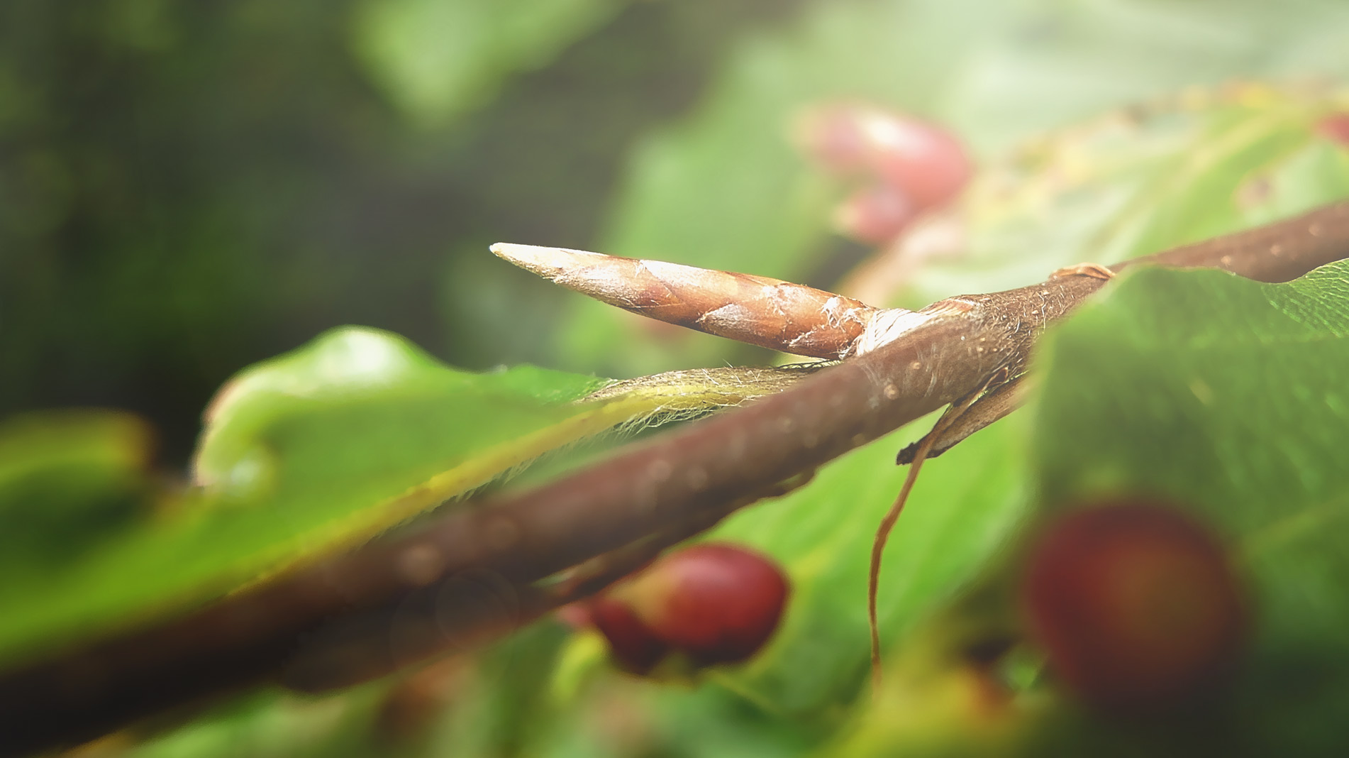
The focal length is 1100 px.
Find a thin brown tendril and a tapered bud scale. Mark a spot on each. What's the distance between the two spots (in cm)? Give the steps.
Thin brown tendril: at (896, 515), depth ≈ 4.8 cm
Tapered bud scale: at (707, 299), depth ≈ 5.1 cm
Offset in the image plane ≈ 1.3 cm
Depth offset = 5.1 − 4.8 = 0.3 cm
Distance = √(offset in the image plane² + depth offset²) = √(1.3² + 0.3²) = 1.3 cm
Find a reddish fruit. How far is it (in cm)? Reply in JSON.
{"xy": [1135, 606], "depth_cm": 4.1}
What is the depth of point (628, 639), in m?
0.060
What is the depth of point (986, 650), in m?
0.046
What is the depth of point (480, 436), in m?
0.045
